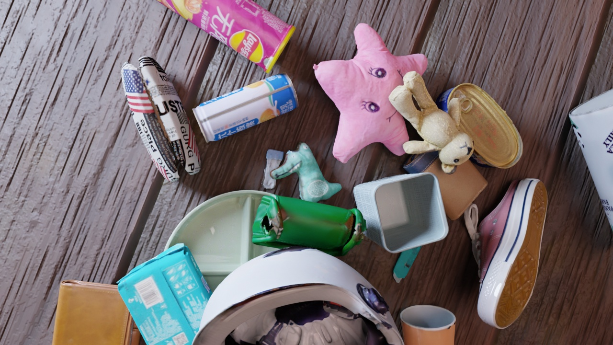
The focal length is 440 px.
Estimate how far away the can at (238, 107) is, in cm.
59.4
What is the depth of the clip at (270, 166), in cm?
62.1
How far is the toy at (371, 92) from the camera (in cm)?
61.3
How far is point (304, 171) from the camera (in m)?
0.607
